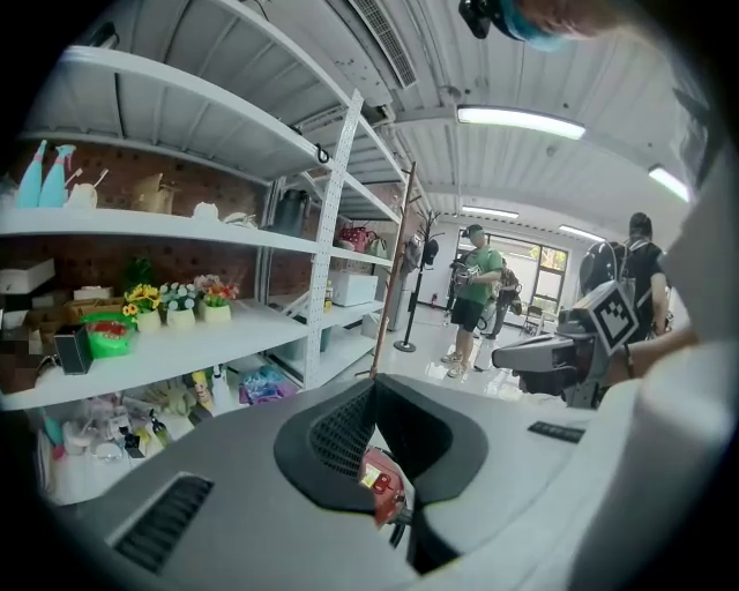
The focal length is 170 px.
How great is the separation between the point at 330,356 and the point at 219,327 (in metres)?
0.92

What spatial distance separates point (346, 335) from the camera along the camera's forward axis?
1.85 m

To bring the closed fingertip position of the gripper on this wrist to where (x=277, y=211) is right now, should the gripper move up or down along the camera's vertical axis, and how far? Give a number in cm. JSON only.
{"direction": "up", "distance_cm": 41.4}

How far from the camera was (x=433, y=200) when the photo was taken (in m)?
3.94

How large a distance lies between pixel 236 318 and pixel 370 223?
2110 millimetres

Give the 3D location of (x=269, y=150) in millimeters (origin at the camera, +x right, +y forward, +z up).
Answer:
(-461, 588, 646)

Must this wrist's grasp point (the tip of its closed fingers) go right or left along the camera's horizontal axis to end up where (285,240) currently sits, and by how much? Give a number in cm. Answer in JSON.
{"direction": "left", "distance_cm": 34.9}

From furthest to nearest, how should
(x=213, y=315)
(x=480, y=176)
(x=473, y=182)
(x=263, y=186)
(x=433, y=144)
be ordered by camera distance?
(x=473, y=182) > (x=480, y=176) > (x=433, y=144) > (x=263, y=186) > (x=213, y=315)

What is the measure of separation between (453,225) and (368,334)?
4.36m

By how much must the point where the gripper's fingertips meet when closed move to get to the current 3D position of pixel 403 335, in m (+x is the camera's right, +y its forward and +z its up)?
(0.474, 2.499, -0.581)

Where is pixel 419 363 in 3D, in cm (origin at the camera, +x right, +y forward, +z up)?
(53.6, 185.7, -78.0)

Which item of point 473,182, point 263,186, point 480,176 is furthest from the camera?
point 473,182

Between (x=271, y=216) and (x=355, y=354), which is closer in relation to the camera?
(x=271, y=216)

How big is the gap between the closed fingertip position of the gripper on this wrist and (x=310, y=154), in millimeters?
854

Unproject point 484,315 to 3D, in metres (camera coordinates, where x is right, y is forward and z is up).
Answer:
(1.287, 1.798, -0.250)

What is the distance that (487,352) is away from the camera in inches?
92.15

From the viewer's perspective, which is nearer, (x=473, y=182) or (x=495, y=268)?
(x=495, y=268)

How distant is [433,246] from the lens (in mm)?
1848

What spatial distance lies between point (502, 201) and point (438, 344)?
117.01 inches

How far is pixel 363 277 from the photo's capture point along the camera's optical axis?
1.41 m

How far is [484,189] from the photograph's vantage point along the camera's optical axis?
2.74 m

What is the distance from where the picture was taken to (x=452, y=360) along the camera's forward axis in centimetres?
193.3

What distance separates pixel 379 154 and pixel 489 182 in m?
2.68

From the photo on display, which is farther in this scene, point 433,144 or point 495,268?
point 433,144

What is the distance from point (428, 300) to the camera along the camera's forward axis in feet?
16.86

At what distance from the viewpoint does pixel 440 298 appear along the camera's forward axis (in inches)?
196.61

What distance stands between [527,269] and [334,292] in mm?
5504
